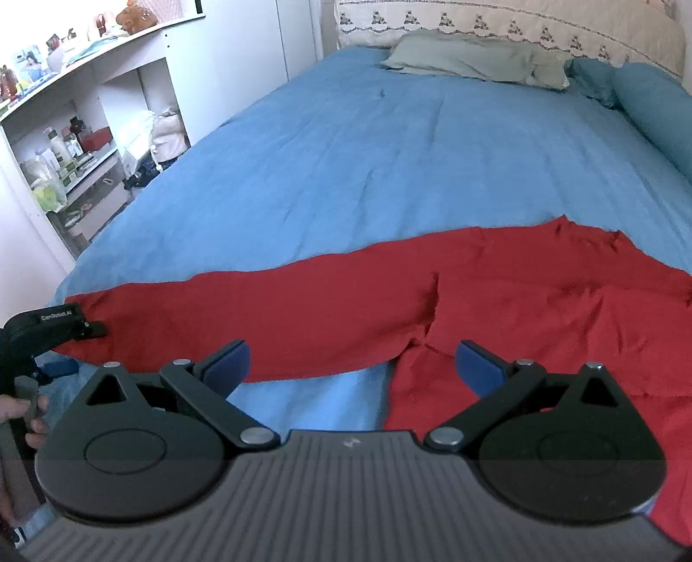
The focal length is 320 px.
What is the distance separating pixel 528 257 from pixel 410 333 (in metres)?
0.19

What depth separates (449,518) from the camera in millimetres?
38

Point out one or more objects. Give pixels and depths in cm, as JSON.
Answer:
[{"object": "long sleeve", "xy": [497, 294], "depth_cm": 31.7}, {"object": "pale green pillow", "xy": [471, 59], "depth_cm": 92.7}, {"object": "blue bed cover", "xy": [368, 151], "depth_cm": 57.1}, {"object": "red garment", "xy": [475, 294], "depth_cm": 31.8}, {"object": "headboard", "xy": [510, 26], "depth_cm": 91.0}]

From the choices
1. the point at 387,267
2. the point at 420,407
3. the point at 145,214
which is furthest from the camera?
the point at 145,214

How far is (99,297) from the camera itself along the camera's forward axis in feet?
1.07

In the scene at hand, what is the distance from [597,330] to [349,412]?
277 millimetres

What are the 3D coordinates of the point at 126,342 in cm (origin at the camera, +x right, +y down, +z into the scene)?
(-24.3, 6.8, 28.2)

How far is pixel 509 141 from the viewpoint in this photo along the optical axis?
0.61 m

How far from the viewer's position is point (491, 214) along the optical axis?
1.393ft

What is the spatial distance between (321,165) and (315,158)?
1.29 inches

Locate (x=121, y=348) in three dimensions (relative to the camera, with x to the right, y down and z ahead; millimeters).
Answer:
(-246, 74, 275)

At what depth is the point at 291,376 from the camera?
0.876ft

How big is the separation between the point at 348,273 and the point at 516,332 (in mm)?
184

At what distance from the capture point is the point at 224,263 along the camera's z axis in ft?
1.22

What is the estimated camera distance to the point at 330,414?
24.4cm

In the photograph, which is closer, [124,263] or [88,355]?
[88,355]

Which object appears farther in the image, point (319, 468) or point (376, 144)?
point (376, 144)

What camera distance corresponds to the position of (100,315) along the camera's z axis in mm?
307
